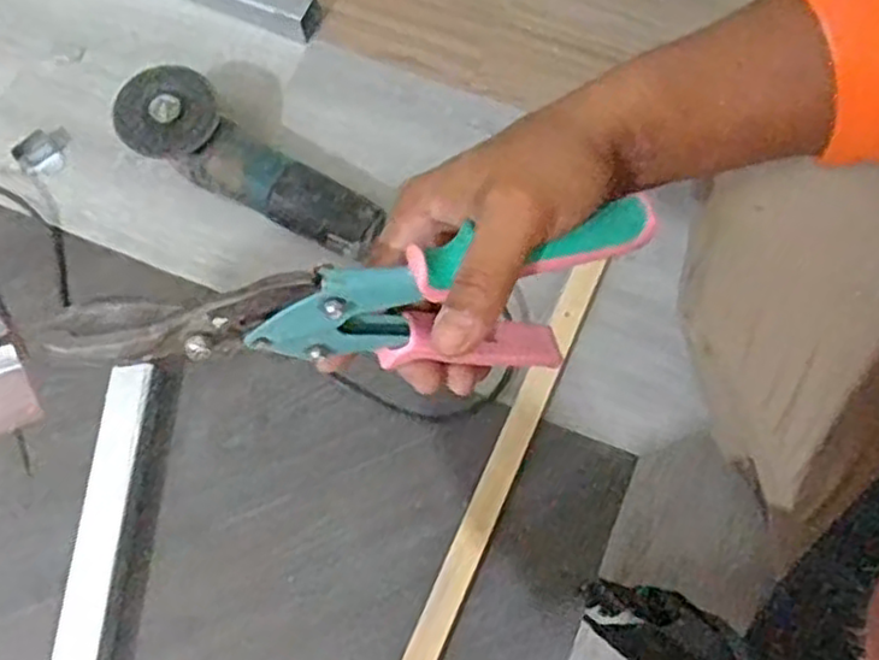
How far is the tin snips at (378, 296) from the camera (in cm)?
35.1
